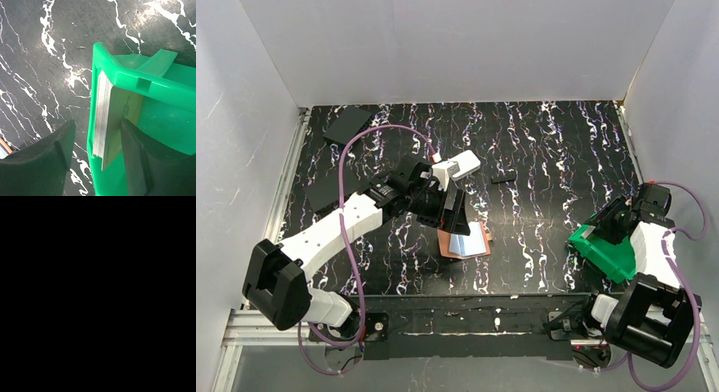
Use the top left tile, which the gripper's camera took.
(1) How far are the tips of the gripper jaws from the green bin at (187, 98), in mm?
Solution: roughly 82 millimeters
